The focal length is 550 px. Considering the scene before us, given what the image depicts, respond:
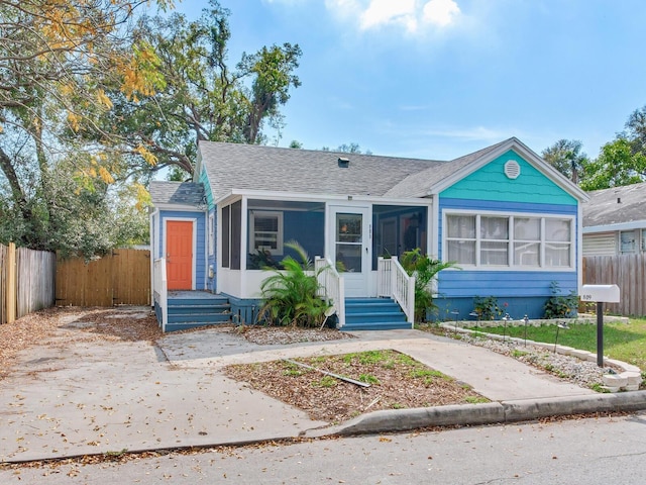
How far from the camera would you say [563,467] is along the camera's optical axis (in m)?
4.48

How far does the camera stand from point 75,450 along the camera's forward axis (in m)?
4.71

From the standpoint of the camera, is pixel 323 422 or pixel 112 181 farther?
pixel 112 181

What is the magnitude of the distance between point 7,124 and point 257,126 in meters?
17.9

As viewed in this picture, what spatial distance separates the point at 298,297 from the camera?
1132 centimetres

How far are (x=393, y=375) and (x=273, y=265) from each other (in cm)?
601

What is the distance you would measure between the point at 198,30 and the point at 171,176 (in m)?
8.40

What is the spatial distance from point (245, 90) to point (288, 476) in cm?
2940

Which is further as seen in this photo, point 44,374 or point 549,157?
point 549,157

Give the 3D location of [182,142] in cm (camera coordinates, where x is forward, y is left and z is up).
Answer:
(2989, 768, 542)

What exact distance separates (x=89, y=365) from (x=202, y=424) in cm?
362

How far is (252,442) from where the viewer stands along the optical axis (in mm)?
5066

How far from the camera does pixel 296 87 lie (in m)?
32.8

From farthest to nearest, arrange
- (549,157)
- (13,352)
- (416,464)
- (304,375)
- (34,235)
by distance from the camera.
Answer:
1. (549,157)
2. (34,235)
3. (13,352)
4. (304,375)
5. (416,464)

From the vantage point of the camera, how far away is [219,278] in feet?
47.5

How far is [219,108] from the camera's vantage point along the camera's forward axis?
96.8 ft

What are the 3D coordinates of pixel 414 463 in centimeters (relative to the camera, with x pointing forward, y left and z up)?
(461, -77, -185)

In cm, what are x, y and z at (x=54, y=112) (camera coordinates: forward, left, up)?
(1086, 533, 257)

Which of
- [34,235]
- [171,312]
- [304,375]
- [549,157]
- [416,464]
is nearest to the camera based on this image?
[416,464]

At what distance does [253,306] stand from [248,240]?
1.55 m

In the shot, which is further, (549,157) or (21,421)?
(549,157)

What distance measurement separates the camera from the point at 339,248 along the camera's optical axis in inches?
510

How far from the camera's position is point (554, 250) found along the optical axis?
1427 cm
